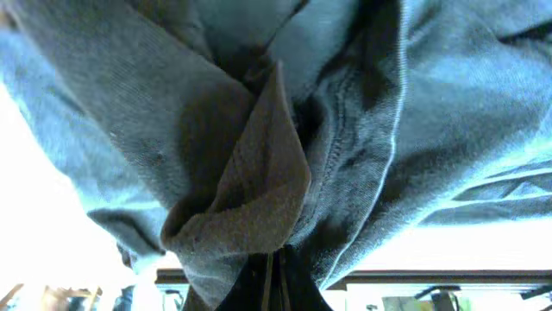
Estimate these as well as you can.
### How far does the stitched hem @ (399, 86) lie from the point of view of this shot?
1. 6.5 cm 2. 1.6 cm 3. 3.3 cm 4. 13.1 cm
4

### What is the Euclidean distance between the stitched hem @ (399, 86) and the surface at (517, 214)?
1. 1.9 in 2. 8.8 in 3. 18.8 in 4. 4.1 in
2

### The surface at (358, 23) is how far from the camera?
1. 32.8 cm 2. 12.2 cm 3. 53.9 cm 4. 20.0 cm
2

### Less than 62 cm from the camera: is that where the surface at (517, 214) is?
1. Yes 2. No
1

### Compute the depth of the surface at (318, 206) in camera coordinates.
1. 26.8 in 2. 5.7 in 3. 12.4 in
2

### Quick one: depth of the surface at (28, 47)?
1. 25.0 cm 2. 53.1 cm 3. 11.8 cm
3

